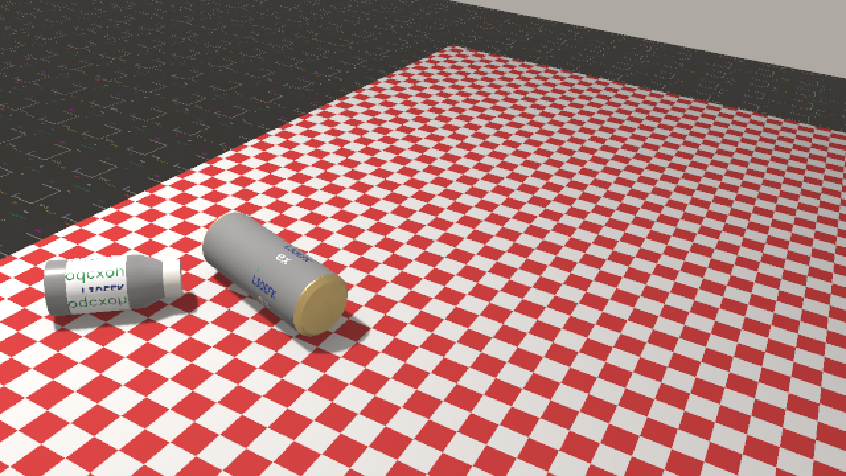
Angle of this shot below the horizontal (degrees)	30 degrees
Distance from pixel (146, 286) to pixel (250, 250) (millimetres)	83 mm
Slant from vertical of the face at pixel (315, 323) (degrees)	0 degrees
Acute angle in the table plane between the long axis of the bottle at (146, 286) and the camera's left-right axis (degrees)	15 degrees
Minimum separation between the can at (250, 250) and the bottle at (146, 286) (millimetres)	24 mm
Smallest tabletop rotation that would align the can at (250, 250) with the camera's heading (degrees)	48 degrees
